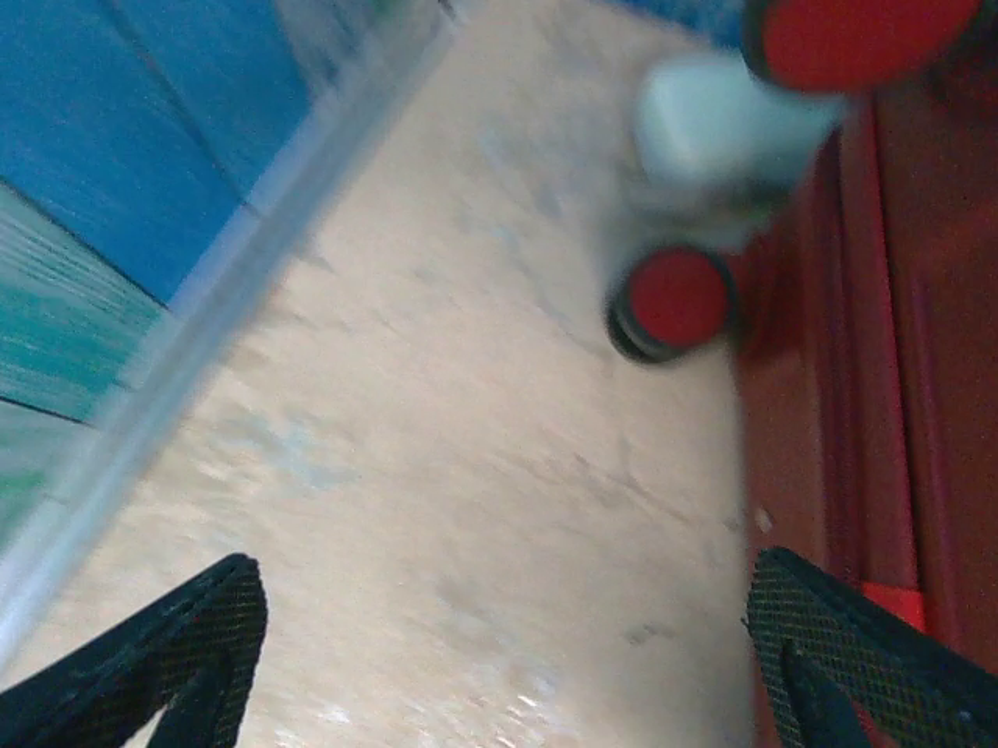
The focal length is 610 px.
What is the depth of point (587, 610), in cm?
29.1
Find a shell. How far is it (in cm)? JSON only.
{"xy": [936, 343], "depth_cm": 16.2}
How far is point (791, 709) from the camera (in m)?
0.082
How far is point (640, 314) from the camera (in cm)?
28.8
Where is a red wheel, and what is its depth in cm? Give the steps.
Pixel: (674, 299)
Edge pixels: (608, 334), (729, 270)
Size in pixels = √((729 - 608)² + (334 - 270)²) = 137 px
Physical size ≈ 6.7 cm
Distance from the camera = focal length × physical size / size in pixels = 610 × 6.7 / 137 = 29.8 cm
